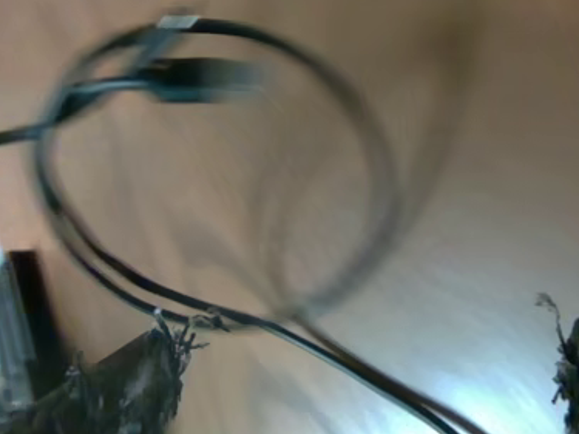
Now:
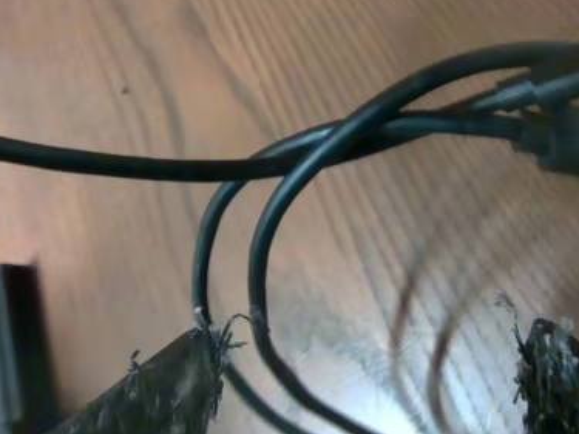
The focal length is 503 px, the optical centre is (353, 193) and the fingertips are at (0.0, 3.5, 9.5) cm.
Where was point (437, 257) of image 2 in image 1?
[275, 172]
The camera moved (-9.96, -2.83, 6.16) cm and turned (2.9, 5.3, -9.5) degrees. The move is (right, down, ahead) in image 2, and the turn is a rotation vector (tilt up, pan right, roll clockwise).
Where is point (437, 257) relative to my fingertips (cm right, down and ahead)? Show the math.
Same point in image 1: (275, 172)
Lens distortion: small
With the camera's turn undone = (275, 172) rotated by (-2.9, -5.3, 9.5) degrees = (229, 181)
Parallax in x = 229 - 437 = -208 px
Pixels from centre = 229 - 353 = -124 px
Depth = (focal length * move right - pixels from centre * move ahead) / parallax = (503 * (-9.96) - (-124) * 6.16) / (-208) = (-5009.88 - (-763.84)) / (-208) = -4246.04 / (-208) = 20.4 cm
Right of the camera = (x - centre x) * depth / focal length = (437 - 353) * 20.4 / 503 = 3.4 cm
Down from the camera = (y - centre y) * depth / focal length = (257 - 193) * 20.4 / 503 = 2.6 cm
From the fingertips = (right, down, depth) - fingertips = (3.4, 2.6, 20.4) - (0.0, 3.5, 9.5) = (3.4, -0.9, 10.9) cm
If I closed now, would that point be between the fingertips? no
